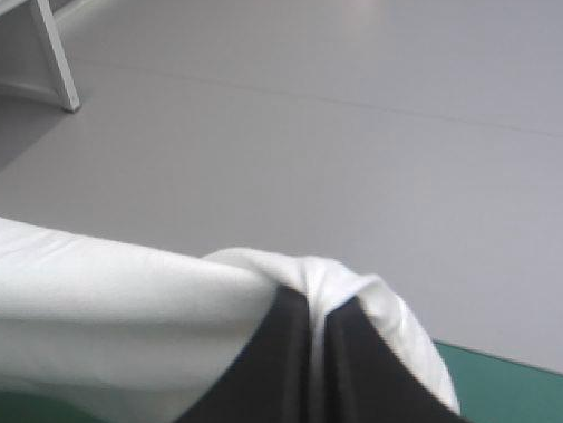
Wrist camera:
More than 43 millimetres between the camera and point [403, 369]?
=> Yes
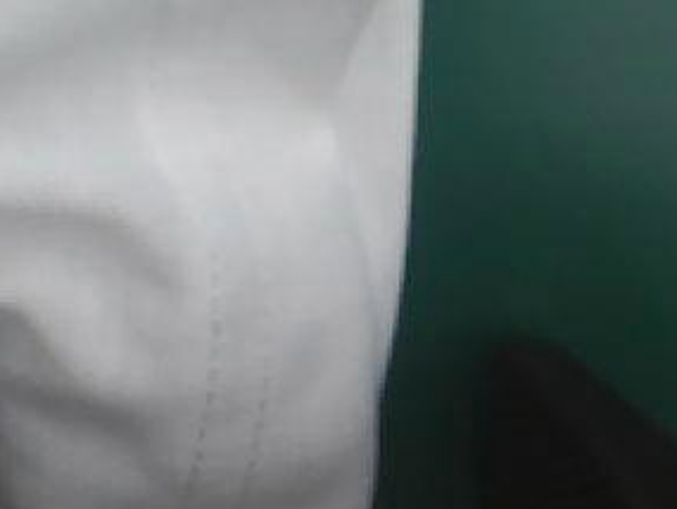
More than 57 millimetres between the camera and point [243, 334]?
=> Yes
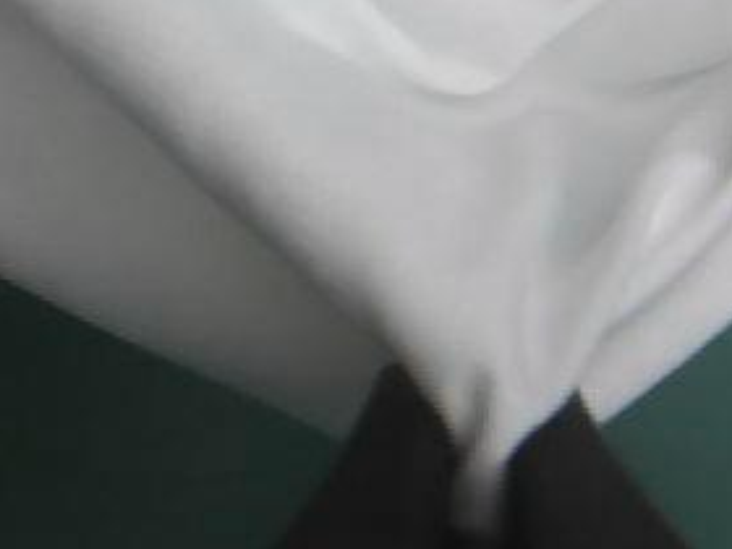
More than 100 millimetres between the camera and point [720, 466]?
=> Yes
